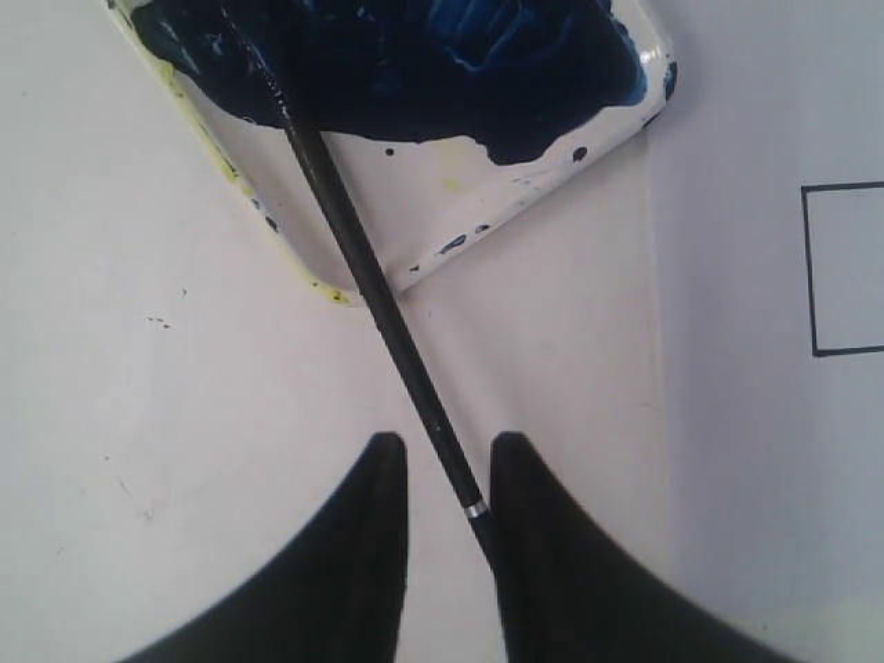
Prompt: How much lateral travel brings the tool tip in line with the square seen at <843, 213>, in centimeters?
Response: right: 18.8 centimeters

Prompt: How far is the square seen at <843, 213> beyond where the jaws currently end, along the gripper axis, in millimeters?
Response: 218 millimeters

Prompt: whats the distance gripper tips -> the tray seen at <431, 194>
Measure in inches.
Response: 7.6 inches

